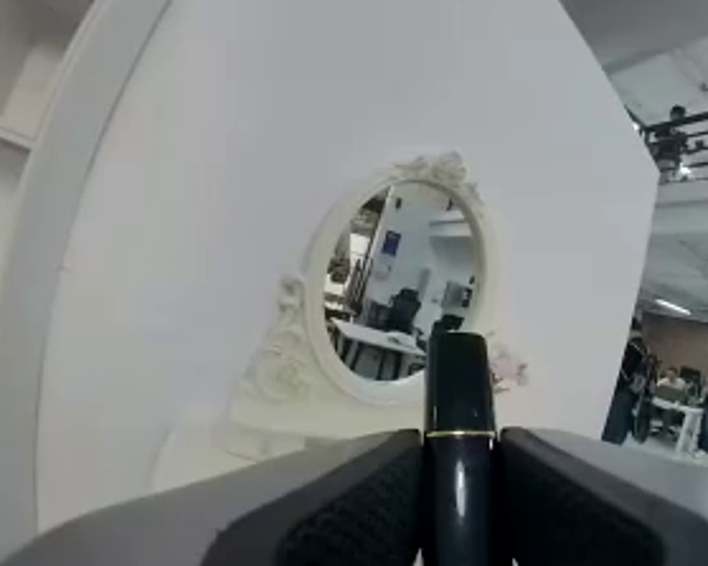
Prompt: Which object, the spot at pixel x=498, y=69 or the spot at pixel x=529, y=453, has more distance to the camera?
Response: I'd go with the spot at pixel x=498, y=69.

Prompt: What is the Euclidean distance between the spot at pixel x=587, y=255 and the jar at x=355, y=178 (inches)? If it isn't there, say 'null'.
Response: null

Prompt: Point to the black lipstick tube, then give the depth in inches. If it isn't there, say 'null'.
Response: x=463, y=470, 4.1 inches

Prompt: Which one is farther, camera-wise: the spot at pixel x=602, y=354 or the spot at pixel x=699, y=189?
Response: The spot at pixel x=699, y=189 sits farther back.

